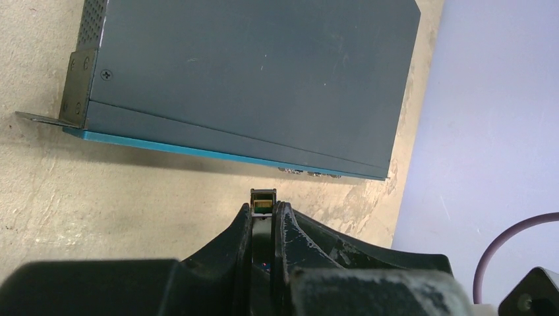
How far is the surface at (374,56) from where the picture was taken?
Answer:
36.7 centimetres
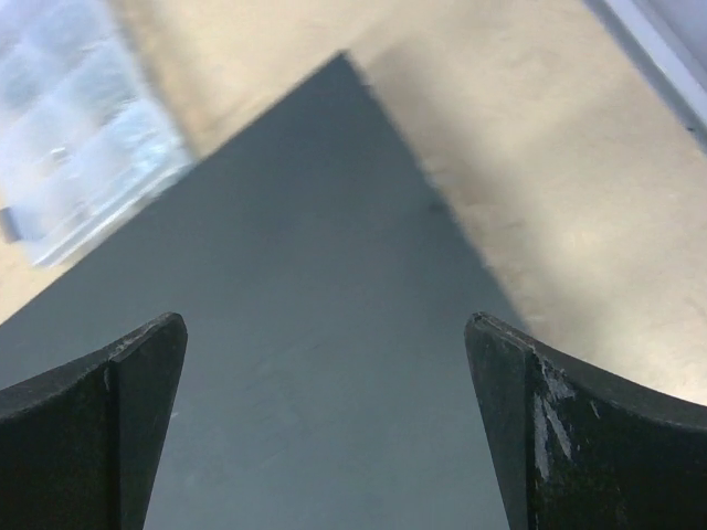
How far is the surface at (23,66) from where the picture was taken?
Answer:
32.6 centimetres
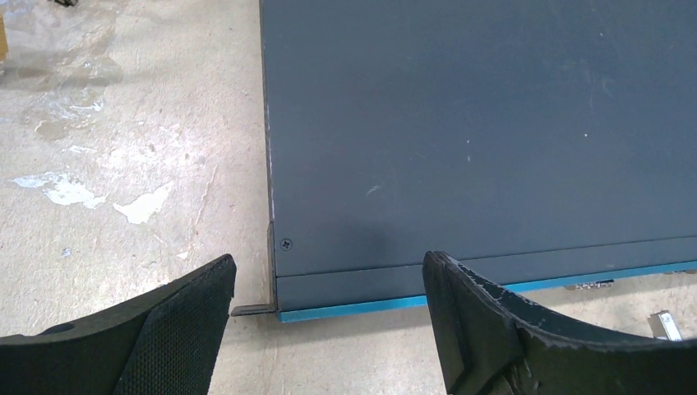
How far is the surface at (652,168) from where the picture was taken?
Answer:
23.9 centimetres
